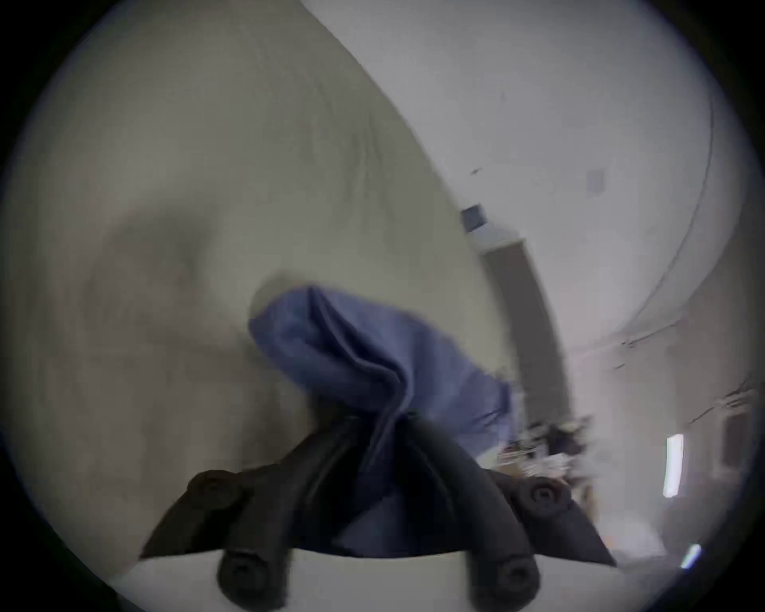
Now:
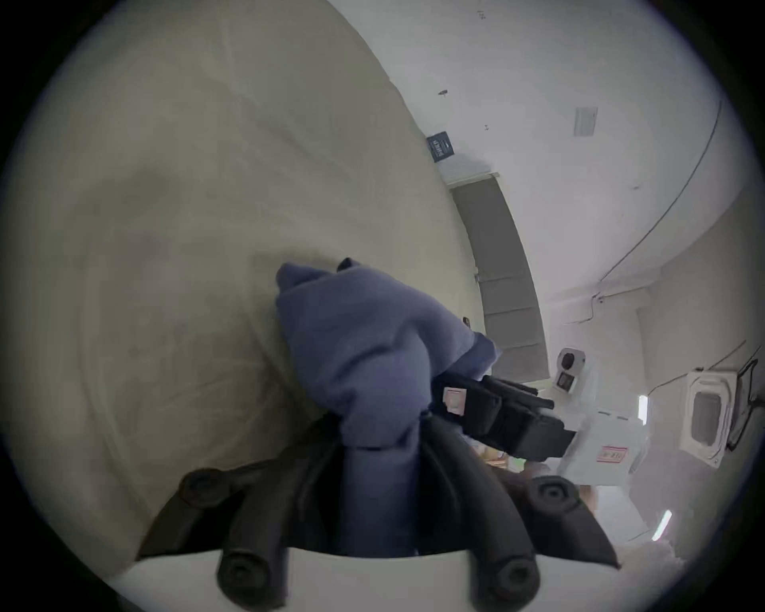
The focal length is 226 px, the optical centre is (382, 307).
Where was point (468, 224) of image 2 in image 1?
[500, 286]
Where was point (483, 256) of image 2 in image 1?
[513, 316]
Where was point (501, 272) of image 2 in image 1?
[530, 329]
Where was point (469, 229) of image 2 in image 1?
[501, 291]
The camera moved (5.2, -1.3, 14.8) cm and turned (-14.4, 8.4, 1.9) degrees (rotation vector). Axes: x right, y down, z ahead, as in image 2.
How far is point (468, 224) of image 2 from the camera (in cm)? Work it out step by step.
In image 1: (500, 286)
Lens distortion: too large to triangulate
Depth ≈ 108.2 cm
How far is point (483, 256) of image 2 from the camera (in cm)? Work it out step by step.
In image 1: (513, 316)
Lens distortion: too large to triangulate
Depth ≈ 101.9 cm
